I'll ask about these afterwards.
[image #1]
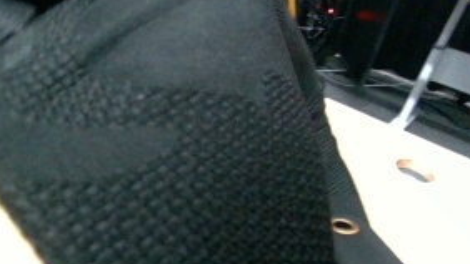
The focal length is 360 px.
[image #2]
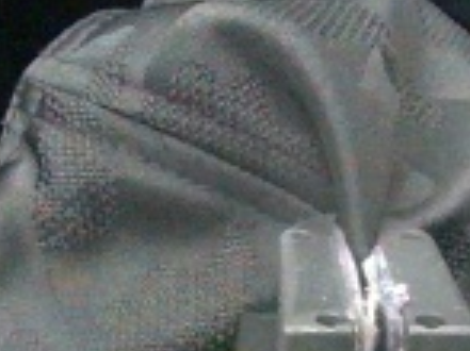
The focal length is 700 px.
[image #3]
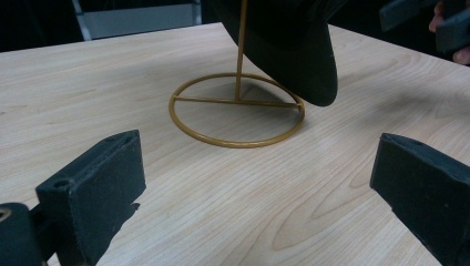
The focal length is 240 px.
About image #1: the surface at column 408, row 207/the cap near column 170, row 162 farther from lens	The surface at column 408, row 207.
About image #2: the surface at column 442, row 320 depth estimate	8 cm.
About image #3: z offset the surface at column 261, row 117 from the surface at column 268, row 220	10 cm.
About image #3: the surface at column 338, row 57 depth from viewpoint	43 cm.
